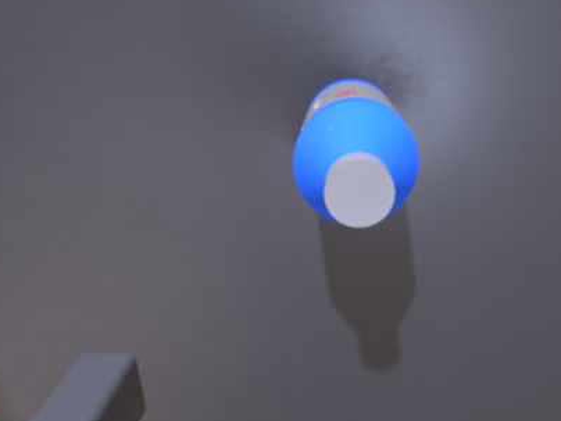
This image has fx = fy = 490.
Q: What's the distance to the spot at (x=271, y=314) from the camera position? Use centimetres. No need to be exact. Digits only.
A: 41
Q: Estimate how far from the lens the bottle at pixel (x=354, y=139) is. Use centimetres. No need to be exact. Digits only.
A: 22
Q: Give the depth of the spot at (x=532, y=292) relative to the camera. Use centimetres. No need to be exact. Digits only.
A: 38
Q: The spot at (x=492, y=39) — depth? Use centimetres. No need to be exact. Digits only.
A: 32
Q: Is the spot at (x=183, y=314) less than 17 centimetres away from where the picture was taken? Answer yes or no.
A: no
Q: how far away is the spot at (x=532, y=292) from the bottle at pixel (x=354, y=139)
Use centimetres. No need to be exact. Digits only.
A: 25
